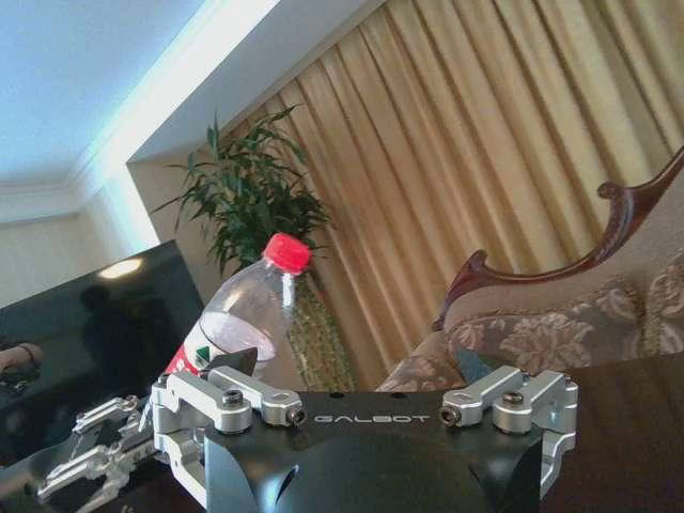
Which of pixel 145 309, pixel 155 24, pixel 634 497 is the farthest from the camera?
pixel 145 309

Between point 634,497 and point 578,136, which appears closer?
point 634,497

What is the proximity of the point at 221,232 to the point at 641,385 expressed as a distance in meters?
2.110

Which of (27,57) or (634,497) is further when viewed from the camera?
(27,57)

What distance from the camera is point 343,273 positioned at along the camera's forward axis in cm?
294.2

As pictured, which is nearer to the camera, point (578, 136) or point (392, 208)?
point (578, 136)

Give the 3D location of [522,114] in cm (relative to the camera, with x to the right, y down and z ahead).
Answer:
(94.0, -73.6, 211.3)

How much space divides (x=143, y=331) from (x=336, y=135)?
170.0cm

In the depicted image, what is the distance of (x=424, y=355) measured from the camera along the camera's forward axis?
5.816 feet

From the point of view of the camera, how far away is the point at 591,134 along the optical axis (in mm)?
1950

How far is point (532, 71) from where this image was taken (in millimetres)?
2034

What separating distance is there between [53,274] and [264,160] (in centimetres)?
190.4

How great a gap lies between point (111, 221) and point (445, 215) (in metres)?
2.325

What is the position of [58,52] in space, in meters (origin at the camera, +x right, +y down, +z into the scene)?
(-1.245, -0.923, 1.848)

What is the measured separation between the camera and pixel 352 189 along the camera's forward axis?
2766 millimetres

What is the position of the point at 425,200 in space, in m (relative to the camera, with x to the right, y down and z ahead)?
(0.532, -0.355, 2.509)

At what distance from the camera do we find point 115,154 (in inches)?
108.06

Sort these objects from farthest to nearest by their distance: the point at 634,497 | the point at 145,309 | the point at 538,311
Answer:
the point at 145,309
the point at 538,311
the point at 634,497

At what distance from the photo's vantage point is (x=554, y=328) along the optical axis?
1.521m

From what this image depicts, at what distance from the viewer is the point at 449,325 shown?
6.349ft

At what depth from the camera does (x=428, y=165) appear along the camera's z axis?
2447mm

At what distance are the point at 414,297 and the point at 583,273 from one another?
119.7 centimetres

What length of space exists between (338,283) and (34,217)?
2240mm
